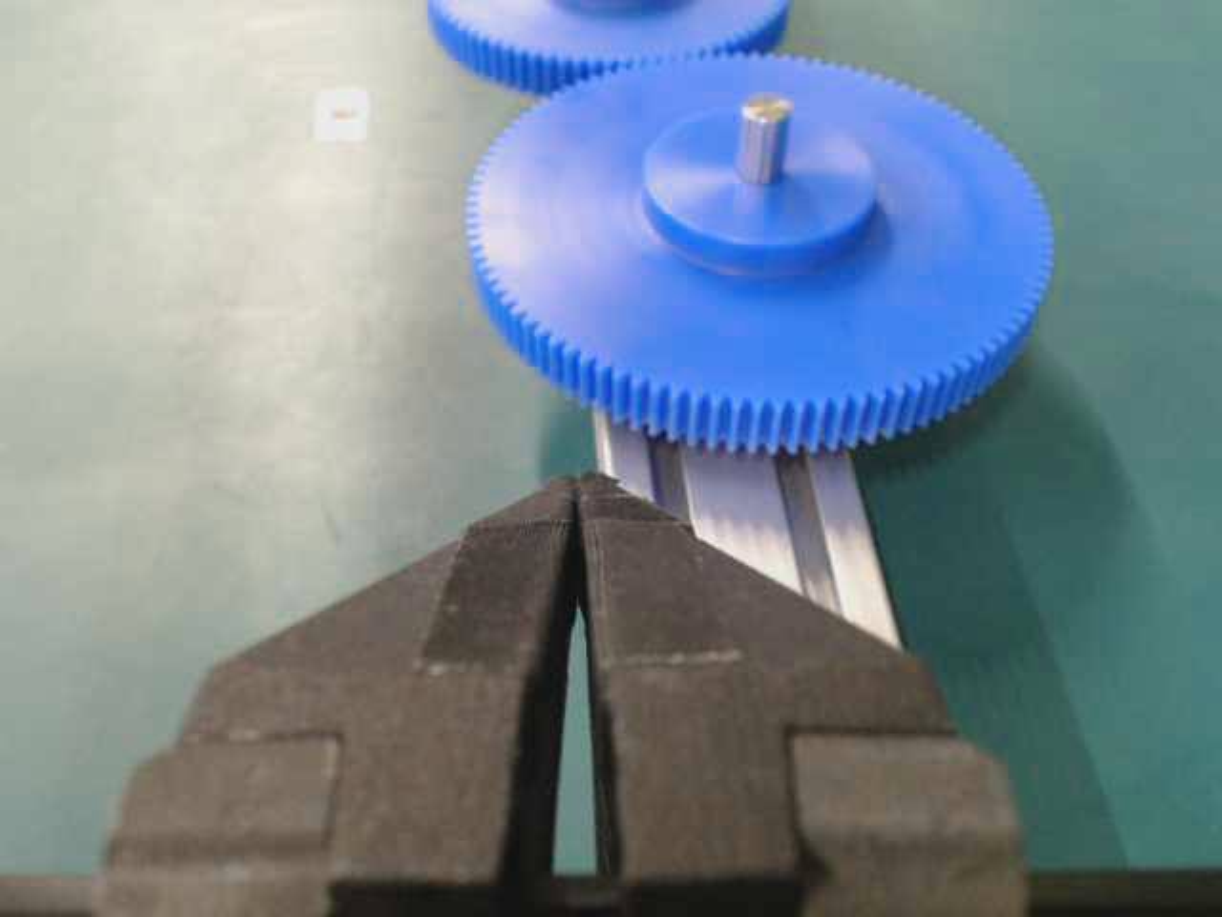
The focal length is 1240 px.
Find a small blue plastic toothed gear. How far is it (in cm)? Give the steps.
Pixel: (537, 46)
Edges: (443, 46), (772, 46)
Apparent size = 772 - 443 = 329 px
Real size ~ 10.6 cm
Distance = focal length * real size / apparent size = 1240 * 10.6 / 329 = 40.0 cm
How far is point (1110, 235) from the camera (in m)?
0.403
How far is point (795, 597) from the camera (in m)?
0.103
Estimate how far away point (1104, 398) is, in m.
0.353
